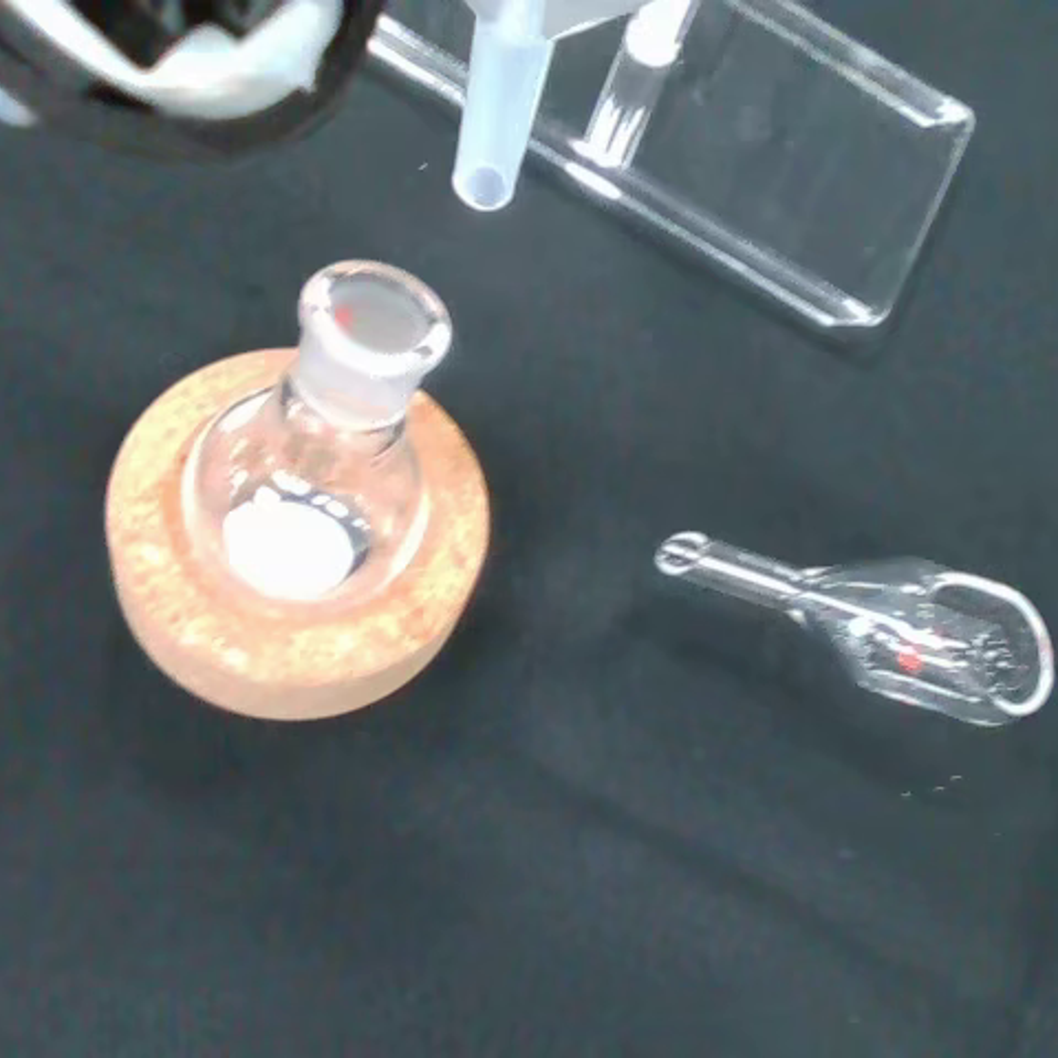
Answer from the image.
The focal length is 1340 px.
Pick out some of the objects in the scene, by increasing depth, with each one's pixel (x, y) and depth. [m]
1. clear pear-shaped glass flask: [307, 492]; 0.271 m
2. clear pear-shaped glass flask: [973, 649]; 0.344 m
3. clear plastic tray: [770, 144]; 0.411 m

